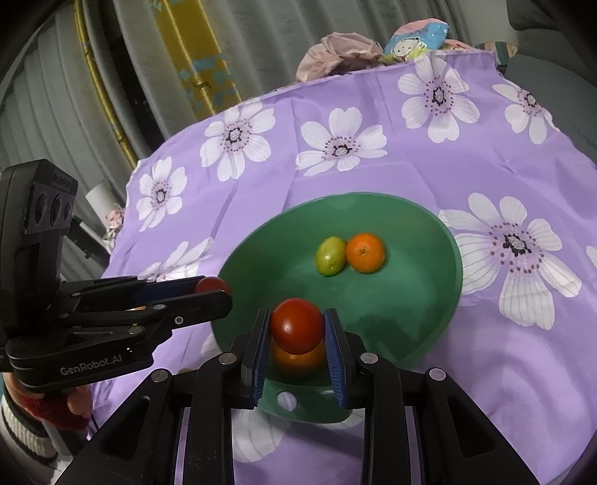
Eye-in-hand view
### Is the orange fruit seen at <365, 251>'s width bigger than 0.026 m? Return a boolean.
true

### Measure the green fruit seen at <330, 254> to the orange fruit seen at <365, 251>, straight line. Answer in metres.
about 0.040 m

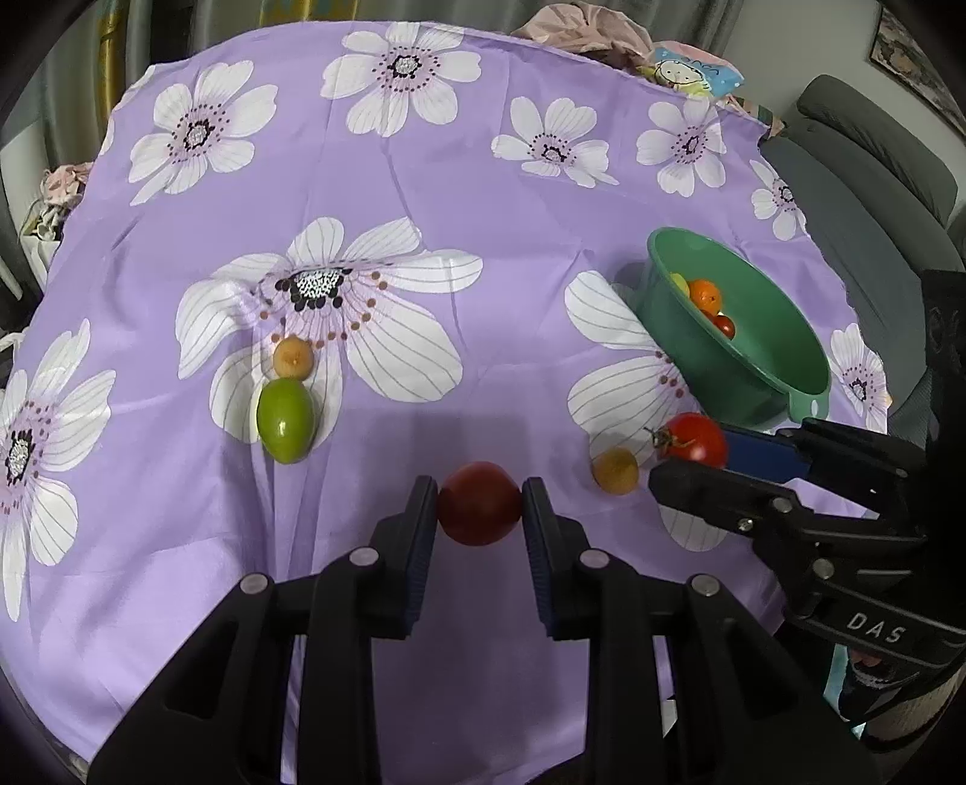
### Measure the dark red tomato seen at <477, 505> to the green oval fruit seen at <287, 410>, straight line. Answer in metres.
about 0.117 m

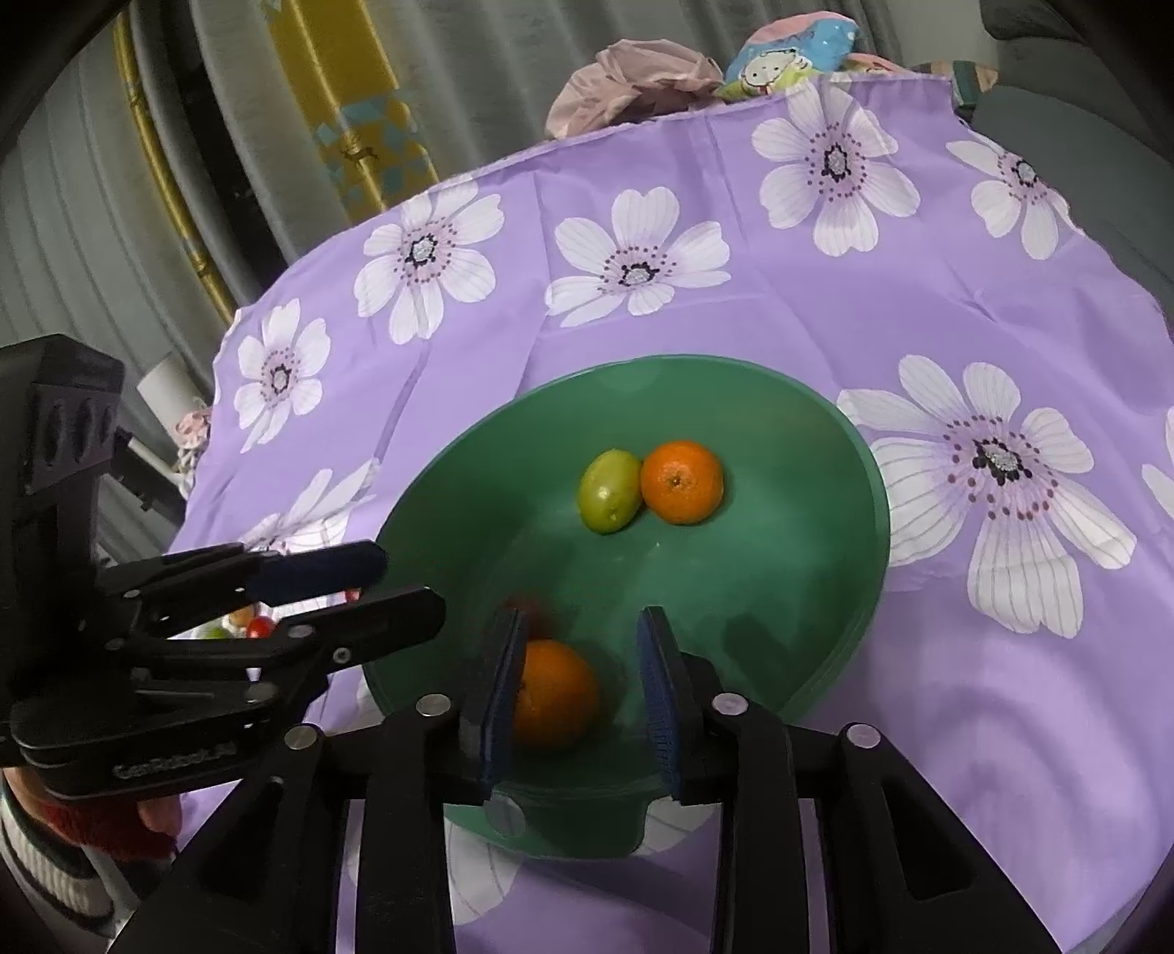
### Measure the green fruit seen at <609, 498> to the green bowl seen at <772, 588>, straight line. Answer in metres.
about 0.096 m

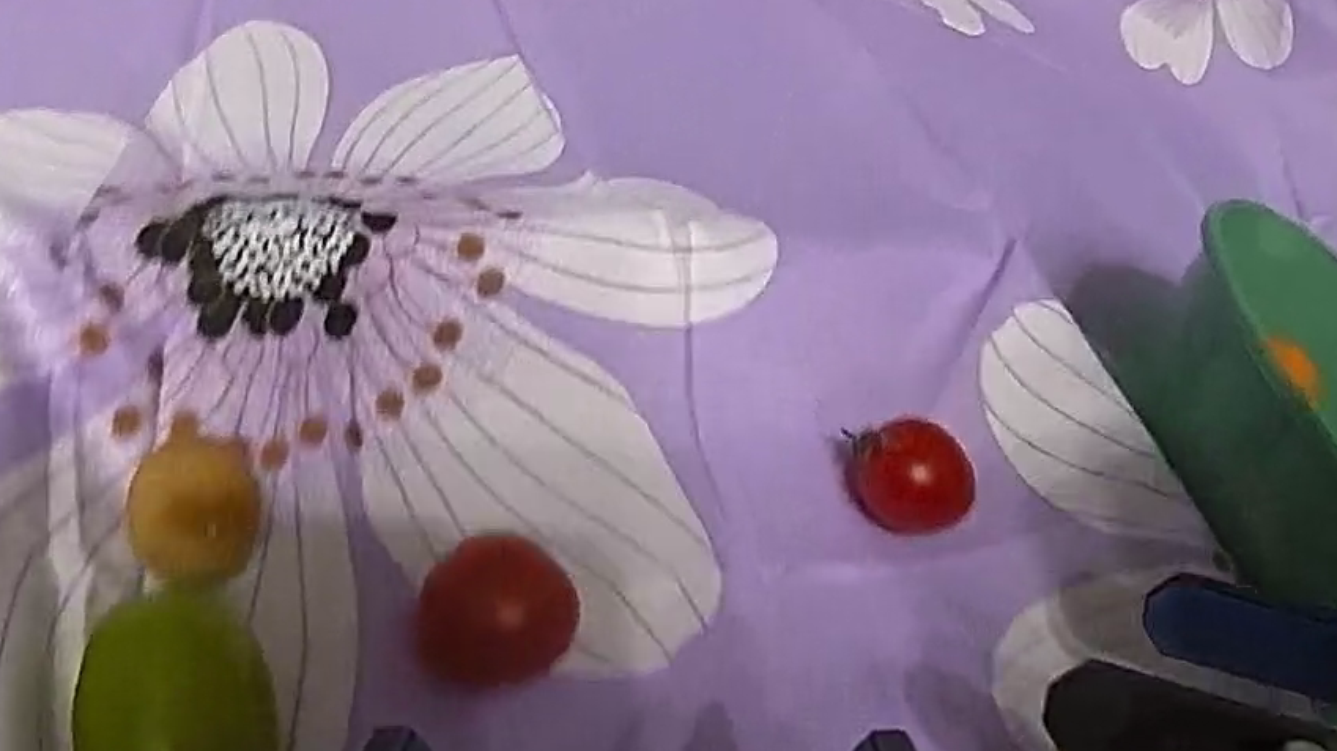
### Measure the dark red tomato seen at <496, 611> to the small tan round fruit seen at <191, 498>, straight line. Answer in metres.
about 0.057 m

